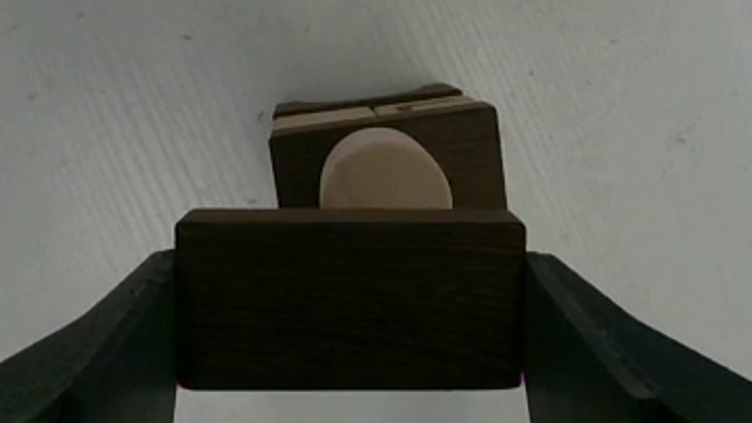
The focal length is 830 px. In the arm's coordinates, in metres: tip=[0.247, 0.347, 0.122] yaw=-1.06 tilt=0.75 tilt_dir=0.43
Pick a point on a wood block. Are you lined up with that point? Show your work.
Wood block: at (306, 296)
Where the gripper would land if lowered vertically: (361, 250)
Offset right in the image ≈ -0.010 m
Offset up in the image ≈ -0.004 m
Image right, in the arm's axes = (cos(yaw), sin(yaw)) = (cos(-1.06), sin(-1.06)) = (0.489, -0.872)
Image up, in the arm's axes = (-sin(yaw), cos(yaw)) = (0.872, 0.489)
Move = offset right × image right + offset up × image up = -0.010 × (0.489, -0.872) + (-0.004) × (0.872, 0.489) = (-0.008, 0.007) m
New position = tip + move = (0.247, 0.347) + (-0.008, 0.007) = (0.239, 0.354) m
Length of the move = √((-0.008)² + 0.007²) = 0.011 m
Lined up (within 0.02 m)? 0.011 < 0.02, so yes
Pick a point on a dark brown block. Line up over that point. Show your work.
Dark brown block: at (457, 126)
Where the gripper would land if lowered vertically: (361, 250)
Offset right in the image ≈ 0.028 m
Offset up in the image ≈ 0.017 m
Image right, in the arm's axes = (cos(yaw), sin(yaw)) = (cos(-1.06), sin(-1.06)) = (0.489, -0.872)
Image up, in the arm's axes = (-sin(yaw), cos(yaw)) = (0.872, 0.489)
Move = offset right × image right + offset up × image up = 0.028 × (0.489, -0.872) + 0.017 × (0.872, 0.489) = (0.029, -0.016) m
New position = tip + move = (0.247, 0.347) + (0.029, -0.016) = (0.276, 0.331) m
Length of the move = √(0.029² + (-0.016)²) = 0.033 m
Lined up before the move (within 0.02 m)? 0.033 ≥ 0.02, so no
